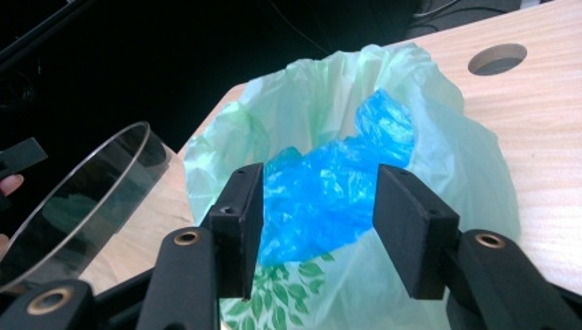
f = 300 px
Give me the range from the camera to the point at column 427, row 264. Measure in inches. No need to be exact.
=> 3 inches
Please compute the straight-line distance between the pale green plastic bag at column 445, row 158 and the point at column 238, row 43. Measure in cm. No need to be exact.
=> 140 centimeters
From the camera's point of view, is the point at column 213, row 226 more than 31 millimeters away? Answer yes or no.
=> yes
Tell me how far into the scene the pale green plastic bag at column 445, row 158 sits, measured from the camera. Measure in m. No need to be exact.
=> 0.14 meters
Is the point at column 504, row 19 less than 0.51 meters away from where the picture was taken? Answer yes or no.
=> yes
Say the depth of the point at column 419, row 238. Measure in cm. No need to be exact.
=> 7 centimeters
